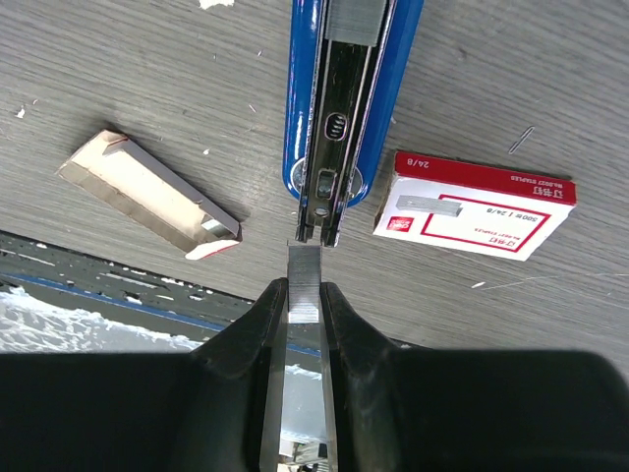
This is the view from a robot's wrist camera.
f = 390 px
Question: Give the 3D distance separating the surface at (552, 109) and the surface at (62, 212).
Answer: Best guess: 24.0 centimeters.

Question: Give the 3D distance separating the surface at (76, 73) and the surface at (100, 147).
Answer: Best guess: 2.9 centimeters.

Question: Give the 3D distance separating the surface at (464, 184) and the surface at (320, 447).
Answer: Best guess: 73.3 centimeters.

